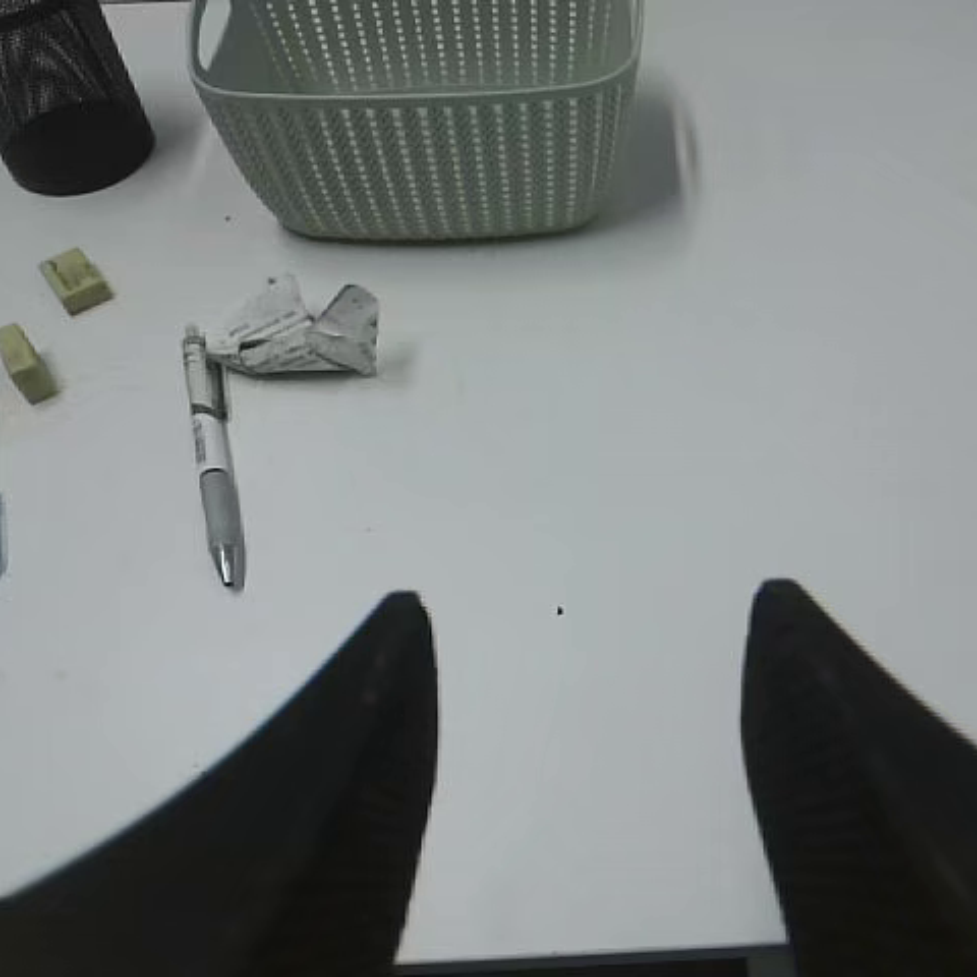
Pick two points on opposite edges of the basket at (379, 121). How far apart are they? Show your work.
Actual span ≈ 18.5 cm
Opposite edges: (212, 120), (625, 120)
Apparent span = 625 - 212 = 413 px
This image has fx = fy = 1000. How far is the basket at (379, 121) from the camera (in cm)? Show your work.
Depth = focal length × actual span / apparent span = 1000 × 18.5 / 413 = 44.8 cm
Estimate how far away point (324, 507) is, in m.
0.406
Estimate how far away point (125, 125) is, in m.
0.536
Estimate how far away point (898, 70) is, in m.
0.589
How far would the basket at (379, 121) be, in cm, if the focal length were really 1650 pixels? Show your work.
Depth = focal length × actual span / apparent span = 1650 × 18.5 / 413 = 73.9 cm
